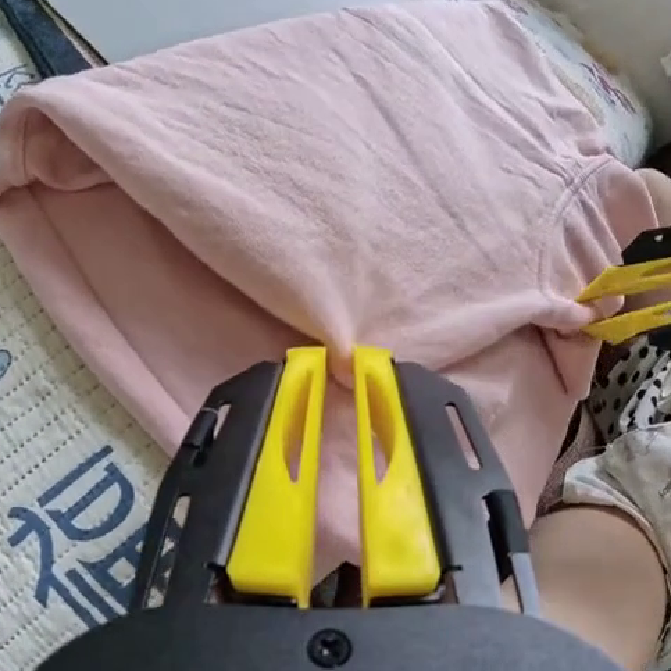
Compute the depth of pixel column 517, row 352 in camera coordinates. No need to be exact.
Approx. 309 mm
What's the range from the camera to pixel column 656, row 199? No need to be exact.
Approx. 579 mm
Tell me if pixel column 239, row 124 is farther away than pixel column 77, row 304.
Yes
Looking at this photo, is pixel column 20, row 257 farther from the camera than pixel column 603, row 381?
No
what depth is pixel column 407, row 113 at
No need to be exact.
Approx. 329 mm
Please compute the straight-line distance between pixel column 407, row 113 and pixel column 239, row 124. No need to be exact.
Approx. 165 mm
